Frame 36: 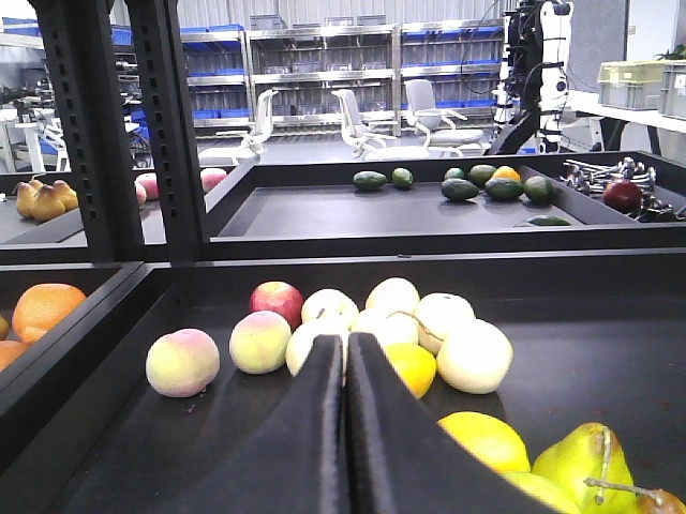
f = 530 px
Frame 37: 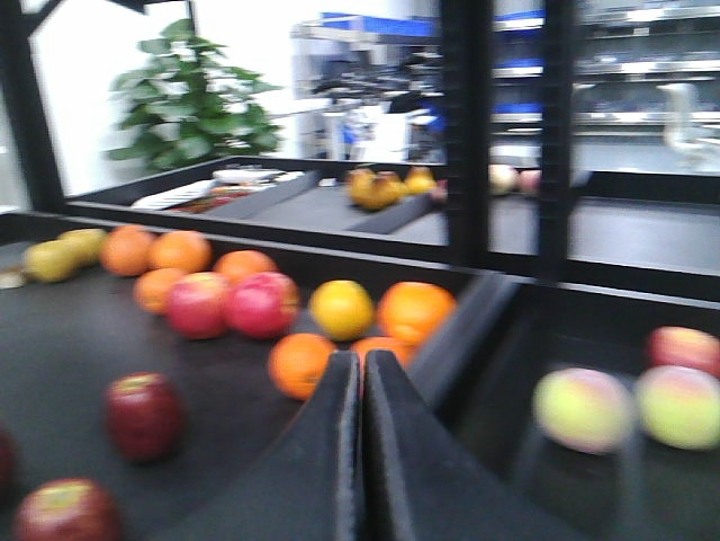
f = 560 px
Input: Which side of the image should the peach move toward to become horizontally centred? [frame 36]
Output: right
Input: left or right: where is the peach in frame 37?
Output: right
